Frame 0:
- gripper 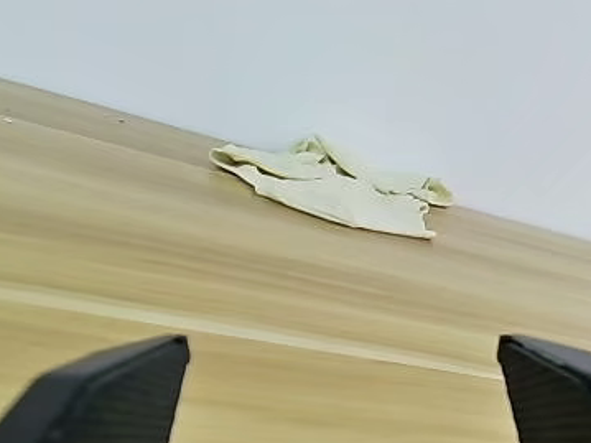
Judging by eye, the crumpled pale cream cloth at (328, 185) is 58 centimeters from the camera.
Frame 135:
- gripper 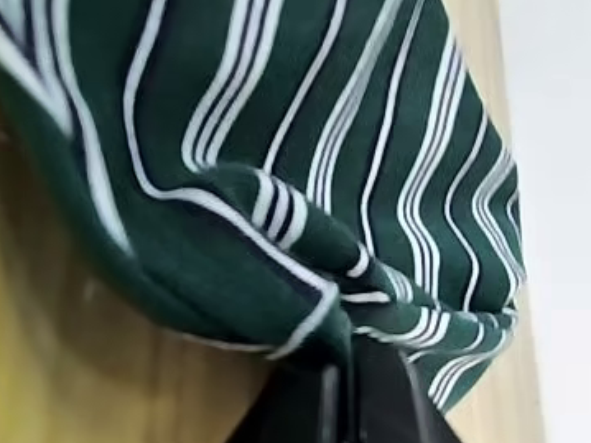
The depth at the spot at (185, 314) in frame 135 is 8 centimeters.
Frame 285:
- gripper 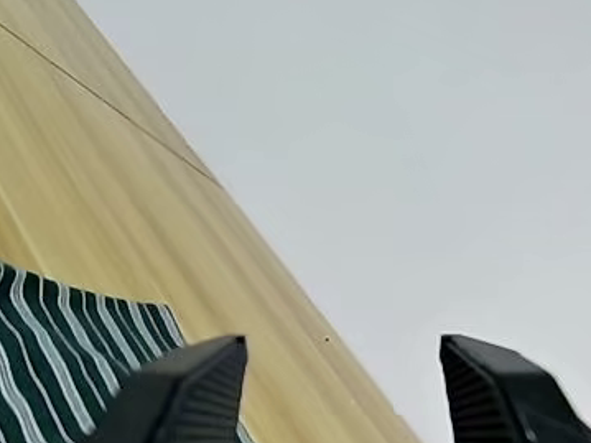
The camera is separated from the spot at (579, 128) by 64 centimeters.
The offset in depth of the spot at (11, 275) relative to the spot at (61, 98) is -27 centimeters.
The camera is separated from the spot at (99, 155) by 51 centimeters.
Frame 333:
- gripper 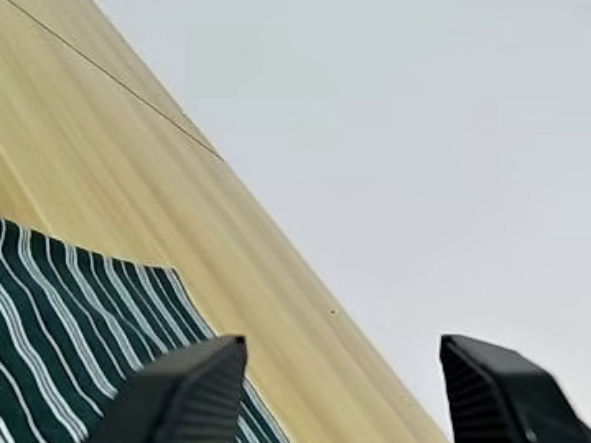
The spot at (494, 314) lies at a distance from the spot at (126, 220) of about 46 centimeters.
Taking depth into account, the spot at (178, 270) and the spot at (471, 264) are 40 centimeters apart.
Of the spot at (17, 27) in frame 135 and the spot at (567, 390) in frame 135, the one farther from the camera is the spot at (567, 390) in frame 135.
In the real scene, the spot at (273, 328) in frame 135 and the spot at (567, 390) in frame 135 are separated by 60 centimeters, point to point.
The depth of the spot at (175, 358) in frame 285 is 8 centimeters.
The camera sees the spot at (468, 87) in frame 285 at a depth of 71 centimeters.
